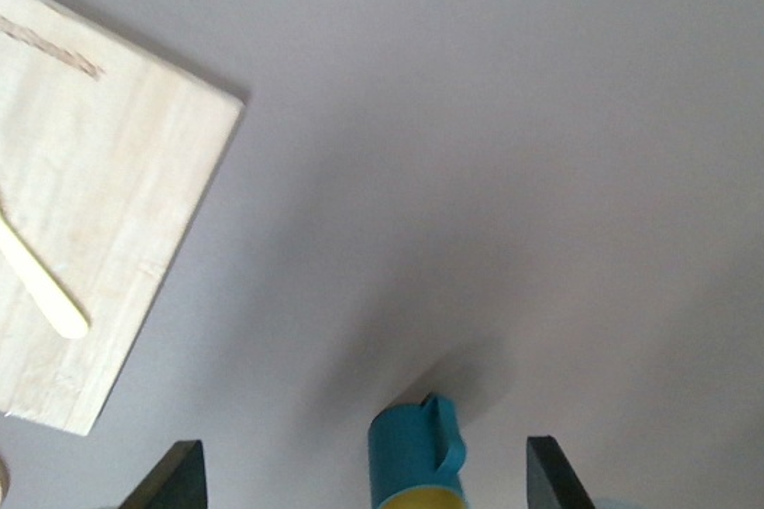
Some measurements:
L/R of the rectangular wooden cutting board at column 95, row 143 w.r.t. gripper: left
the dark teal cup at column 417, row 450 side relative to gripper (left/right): right
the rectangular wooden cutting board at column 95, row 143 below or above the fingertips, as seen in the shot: above
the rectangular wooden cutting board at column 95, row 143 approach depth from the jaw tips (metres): 0.20
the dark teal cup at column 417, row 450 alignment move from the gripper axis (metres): right: 0.03, then down: 0.15
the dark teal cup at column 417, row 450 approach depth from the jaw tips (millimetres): 276
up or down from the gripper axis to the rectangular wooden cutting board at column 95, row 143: up
